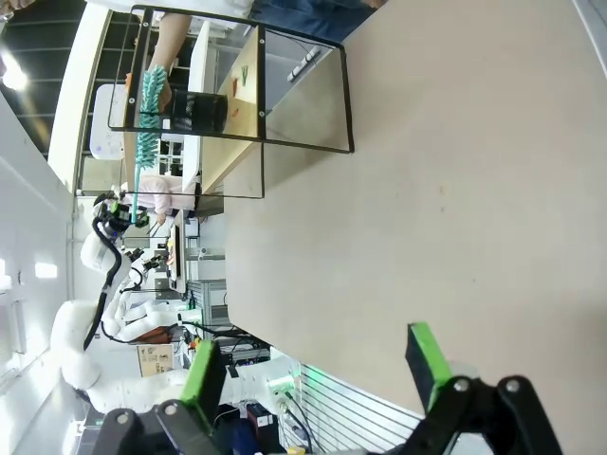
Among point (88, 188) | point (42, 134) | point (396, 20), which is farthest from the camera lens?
point (88, 188)

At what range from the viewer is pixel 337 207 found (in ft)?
1.879

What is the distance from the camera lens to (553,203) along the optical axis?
0.247 m

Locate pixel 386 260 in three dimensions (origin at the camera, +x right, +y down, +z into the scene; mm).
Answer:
(113, 35, 461)

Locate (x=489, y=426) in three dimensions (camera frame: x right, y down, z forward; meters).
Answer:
(0.064, 0.066, 0.093)

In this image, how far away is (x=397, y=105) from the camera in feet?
1.414

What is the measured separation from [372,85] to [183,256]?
2.087 m

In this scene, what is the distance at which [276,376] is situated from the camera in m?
1.008

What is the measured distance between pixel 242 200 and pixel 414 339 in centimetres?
95.3

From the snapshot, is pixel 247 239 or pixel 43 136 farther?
pixel 43 136

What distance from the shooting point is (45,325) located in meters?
3.325

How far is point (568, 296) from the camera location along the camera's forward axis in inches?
9.10

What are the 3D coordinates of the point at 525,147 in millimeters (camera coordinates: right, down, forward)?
(211, -83, 270)

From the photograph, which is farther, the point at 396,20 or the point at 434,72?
the point at 396,20

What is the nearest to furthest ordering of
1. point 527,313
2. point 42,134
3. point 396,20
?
point 527,313 → point 396,20 → point 42,134

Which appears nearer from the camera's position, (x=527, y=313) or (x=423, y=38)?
(x=527, y=313)

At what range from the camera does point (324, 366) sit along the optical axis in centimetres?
61.1

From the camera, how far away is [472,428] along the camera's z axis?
0.315ft

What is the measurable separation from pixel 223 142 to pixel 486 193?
18.63 inches

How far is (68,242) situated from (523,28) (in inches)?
226.79

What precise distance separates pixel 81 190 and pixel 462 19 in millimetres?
5472

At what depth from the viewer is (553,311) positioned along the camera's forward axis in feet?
0.801

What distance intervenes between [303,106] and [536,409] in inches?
27.10
